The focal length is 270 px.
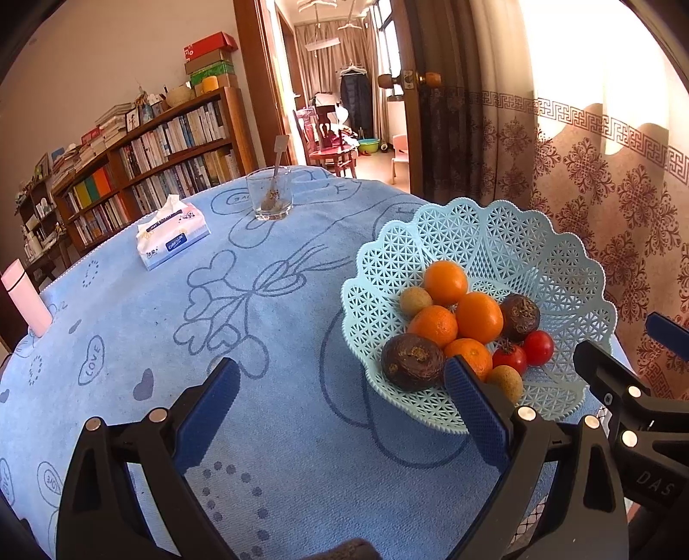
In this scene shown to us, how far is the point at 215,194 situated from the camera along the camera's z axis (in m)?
0.49

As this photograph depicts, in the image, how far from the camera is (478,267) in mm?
233

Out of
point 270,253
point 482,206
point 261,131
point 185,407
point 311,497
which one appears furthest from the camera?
point 261,131

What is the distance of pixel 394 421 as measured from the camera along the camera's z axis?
159mm

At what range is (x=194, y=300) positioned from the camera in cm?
27.9

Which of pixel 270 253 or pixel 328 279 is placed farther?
pixel 270 253

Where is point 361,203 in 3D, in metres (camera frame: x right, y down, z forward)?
(0.030, -0.122, 0.388)

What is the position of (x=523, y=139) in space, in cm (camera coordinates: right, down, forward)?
(56.3, -44.6, 58.5)

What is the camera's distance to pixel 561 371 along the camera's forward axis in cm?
12.9

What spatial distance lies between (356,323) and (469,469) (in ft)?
0.42

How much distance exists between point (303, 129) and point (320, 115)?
35.2 centimetres

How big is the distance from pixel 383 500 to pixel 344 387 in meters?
0.09

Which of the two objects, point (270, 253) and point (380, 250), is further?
point (270, 253)

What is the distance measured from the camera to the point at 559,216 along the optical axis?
1.653 feet

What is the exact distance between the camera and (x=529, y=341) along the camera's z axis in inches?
6.00

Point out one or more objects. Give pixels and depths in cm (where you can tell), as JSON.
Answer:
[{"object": "blue patterned cloth", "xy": [280, 326], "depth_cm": 23.7}, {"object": "spoon", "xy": [268, 196], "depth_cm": 38.0}, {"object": "pink bottle", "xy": [25, 297]}, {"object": "tissue pack", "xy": [172, 232], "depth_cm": 35.2}, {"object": "pale blue lattice fruit basket", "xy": [556, 267], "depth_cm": 17.8}]

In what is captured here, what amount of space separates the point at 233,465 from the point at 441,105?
1140mm

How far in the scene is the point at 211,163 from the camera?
112.6cm
